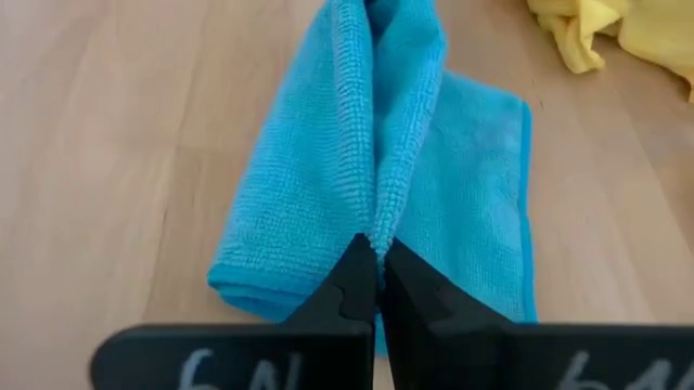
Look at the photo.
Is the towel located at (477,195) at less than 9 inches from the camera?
Yes.
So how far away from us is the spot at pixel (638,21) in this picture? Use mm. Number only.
252
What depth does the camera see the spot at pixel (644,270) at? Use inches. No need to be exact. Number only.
7
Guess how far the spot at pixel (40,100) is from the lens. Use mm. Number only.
147
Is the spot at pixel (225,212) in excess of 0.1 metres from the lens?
Yes.
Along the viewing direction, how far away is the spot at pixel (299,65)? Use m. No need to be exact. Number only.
0.15
